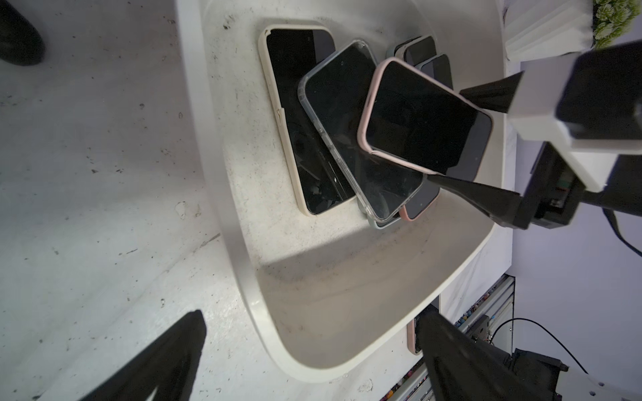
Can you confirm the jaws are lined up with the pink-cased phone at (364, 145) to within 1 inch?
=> no
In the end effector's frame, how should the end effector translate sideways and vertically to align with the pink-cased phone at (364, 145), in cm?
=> You'd move 4.4 centimetres right and 3.5 centimetres up.
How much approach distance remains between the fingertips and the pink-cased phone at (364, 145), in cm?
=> Close to 14.0 centimetres.
